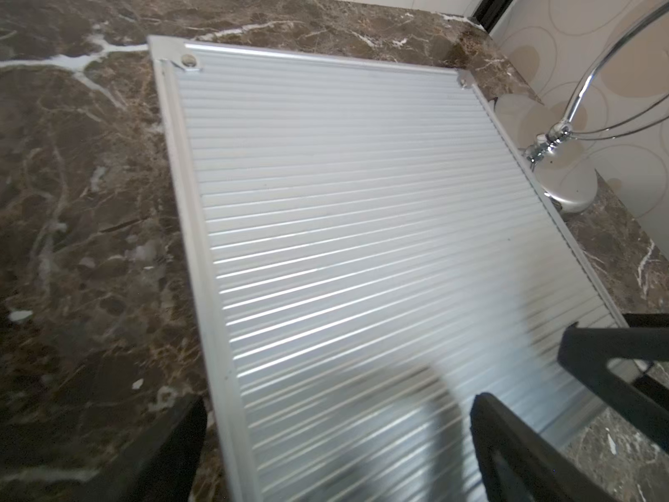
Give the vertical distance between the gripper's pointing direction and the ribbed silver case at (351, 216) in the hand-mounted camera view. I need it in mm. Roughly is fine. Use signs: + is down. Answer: -45
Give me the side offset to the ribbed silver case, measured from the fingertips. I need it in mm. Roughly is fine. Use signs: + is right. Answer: 6
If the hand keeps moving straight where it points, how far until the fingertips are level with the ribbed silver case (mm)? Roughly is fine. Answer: 52
